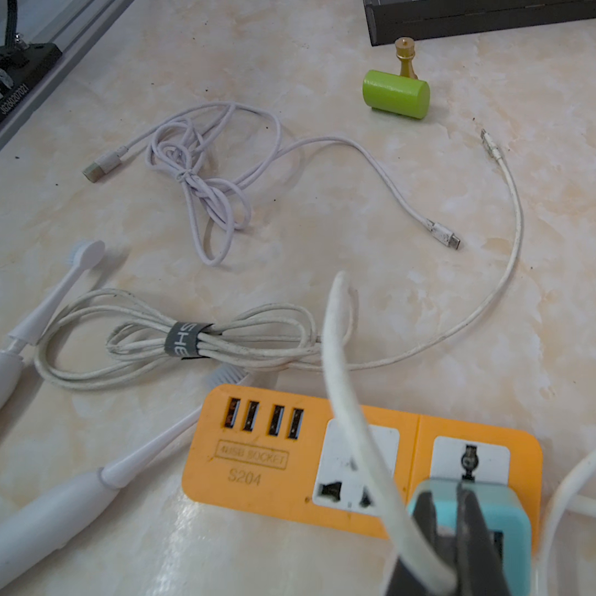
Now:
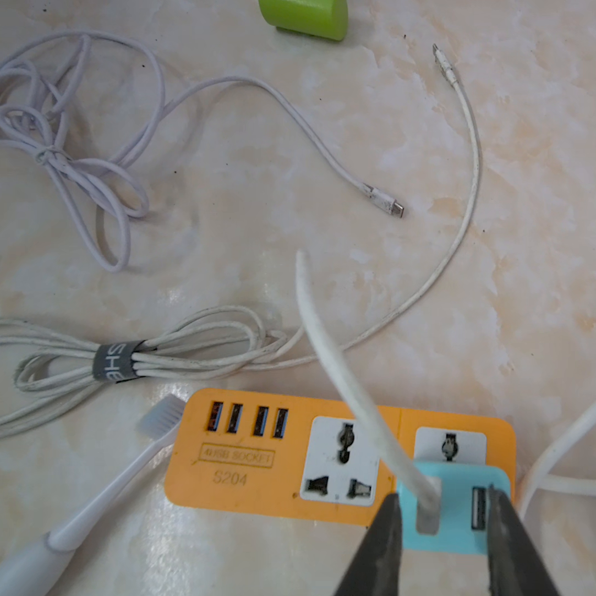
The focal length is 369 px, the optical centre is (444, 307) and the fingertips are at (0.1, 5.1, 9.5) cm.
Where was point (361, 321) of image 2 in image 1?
[410, 331]
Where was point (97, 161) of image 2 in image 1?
[222, 180]
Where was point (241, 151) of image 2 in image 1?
[330, 189]
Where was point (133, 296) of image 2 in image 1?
[220, 288]
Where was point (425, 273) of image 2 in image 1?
[474, 297]
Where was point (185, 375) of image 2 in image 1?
[238, 361]
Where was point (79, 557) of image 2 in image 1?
[120, 501]
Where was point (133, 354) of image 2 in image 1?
[199, 334]
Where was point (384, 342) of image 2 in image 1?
[429, 352]
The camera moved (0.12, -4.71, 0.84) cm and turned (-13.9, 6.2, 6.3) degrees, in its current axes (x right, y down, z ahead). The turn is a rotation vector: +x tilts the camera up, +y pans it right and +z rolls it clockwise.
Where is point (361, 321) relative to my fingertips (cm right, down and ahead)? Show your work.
In image 1: (410, 331)
Lens distortion: small
Corrected for the turn = (410, 331) rotated by (13.9, -6.2, -6.3) degrees = (366, 246)
Disparity in y = 246 - 321 = -75 px
Pixels from centre = 246 - 307 = -61 px
Depth = (focal length * move down - pixels from centre * move ahead) / disparity = (369 * (-4.71) - (-61) * 0.84) / (-75) = (-1737.99 - (-51.24)) / (-75) = -1686.75 / (-75) = 22.5 cm
Right of the camera = (x - centre x) * depth / focal length = (361 - 444) * 22.5 / 369 = -5.1 cm
Down from the camera = (y - centre y) * depth / focal length = (321 - 307) * 22.5 / 369 = 0.9 cm
Offset = (right, down, depth) - fingertips = (-5.1, 0.9, 22.5) - (0.1, 5.1, 9.5) = (-5.2, -4.2, 13.0) cm
Would closing now pinch that exact spot? no
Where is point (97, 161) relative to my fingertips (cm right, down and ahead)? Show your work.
In image 1: (222, 180)
Lens distortion: small
Corrected for the turn = (222, 180) rotated by (13.9, -6.2, -6.3) degrees = (109, 87)
Disparity in y = 87 - 161 = -74 px
Pixels from centre = 87 - 307 = -220 px
Depth = (focal length * move down - pixels from centre * move ahead) / disparity = (369 * (-4.71) - (-220) * 0.84) / (-74) = (-1737.99 - (-184.8)) / (-74) = -1553.19 / (-74) = 21.0 cm
Right of the camera ≈ -19.8 cm
Down from the camera ≈ -7.8 cm
Offset = (right, down, depth) - fingertips = (-19.8, -7.8, 21.0) - (0.1, 5.1, 9.5) = (-19.9, -12.9, 11.5) cm
Would closing now pinch that exact spot? no
